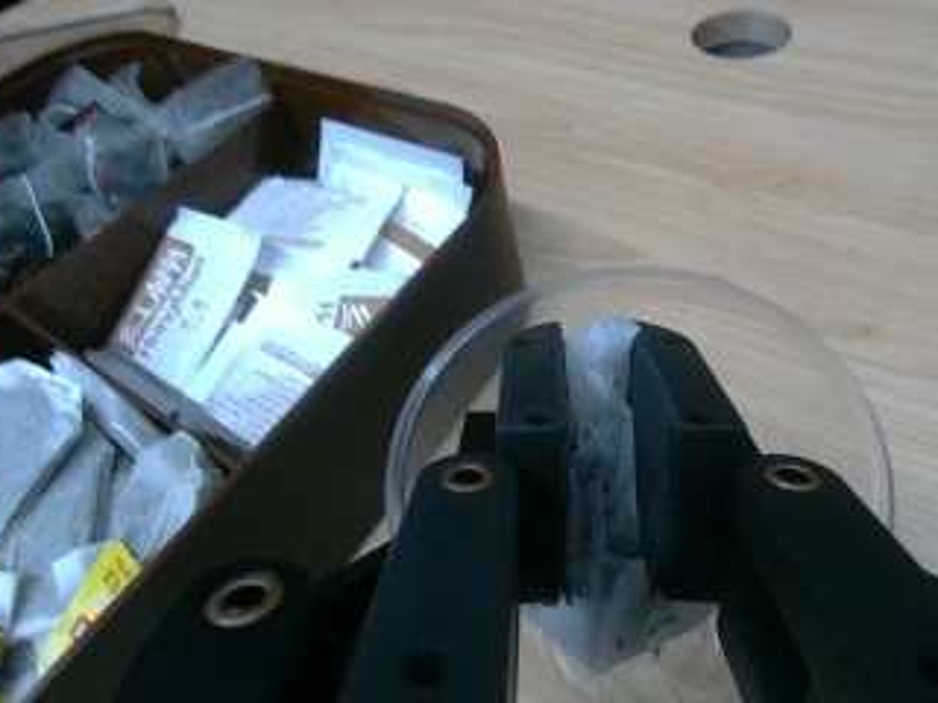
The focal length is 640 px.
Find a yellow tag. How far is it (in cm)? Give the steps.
Position in the image: (112, 569)
Endpoints: (42, 650), (128, 553)
Size in the image = sqrt((128 - 42)**2 + (650 - 553)**2) = 130 px
Real size ~ 2.9 cm
Distance = focal length * real size / size in the image = 640 * 2.9 / 130 = 14.3 cm
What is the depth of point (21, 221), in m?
0.227
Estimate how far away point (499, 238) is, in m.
0.188
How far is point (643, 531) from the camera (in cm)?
8.8
